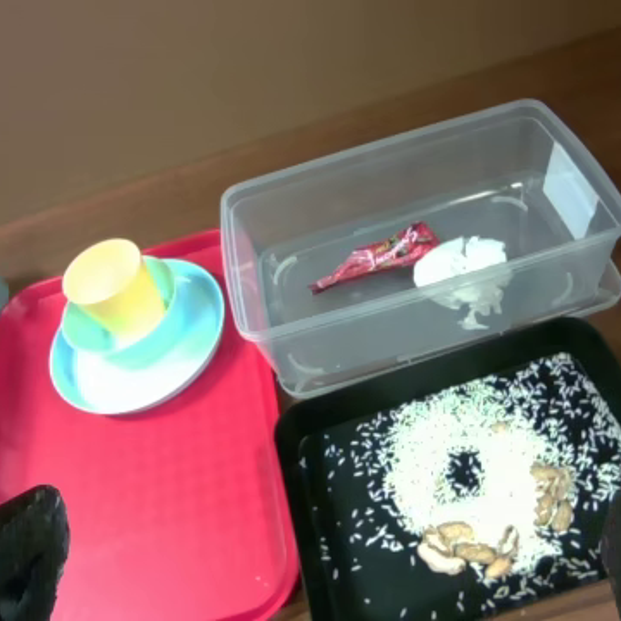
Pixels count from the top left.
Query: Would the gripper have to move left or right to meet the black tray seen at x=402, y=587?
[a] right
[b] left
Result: a
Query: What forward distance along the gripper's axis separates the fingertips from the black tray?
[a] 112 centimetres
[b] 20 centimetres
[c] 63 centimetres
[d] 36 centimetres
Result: b
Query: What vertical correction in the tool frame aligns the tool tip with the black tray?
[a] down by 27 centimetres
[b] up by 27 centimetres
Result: a
